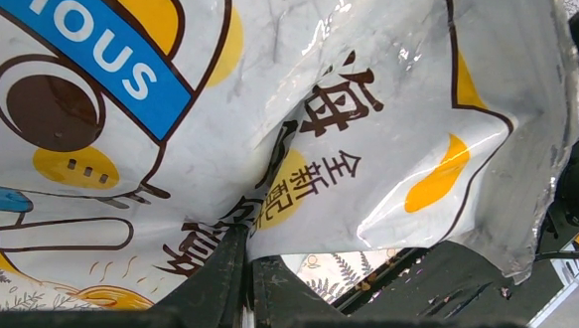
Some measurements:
Question: how far between the point at (x=330, y=180) and the point at (x=257, y=111)
[1] 25 millimeters
[2] 14 millimeters
Answer: 1

Question: how far away is the point at (x=102, y=79) from the camera in this shot
[1] 96 millimeters
[2] 57 millimeters
Answer: 1

Question: Depth of the point at (x=396, y=142) from the viewer?
[1] 110 millimeters
[2] 72 millimeters
Answer: 1

Question: At what distance from the camera does the point at (x=184, y=219) appear?
[1] 228 millimeters
[2] 131 millimeters
[3] 692 millimeters
[4] 397 millimeters
Answer: 2

Question: Give me the range from the camera to the point at (x=268, y=174).
[1] 264 millimeters
[2] 181 millimeters
[3] 123 millimeters
[4] 386 millimeters
Answer: 3

Question: Is the point at (x=330, y=180) less than 200 millimeters from the camera?
[1] Yes
[2] No
Answer: 1

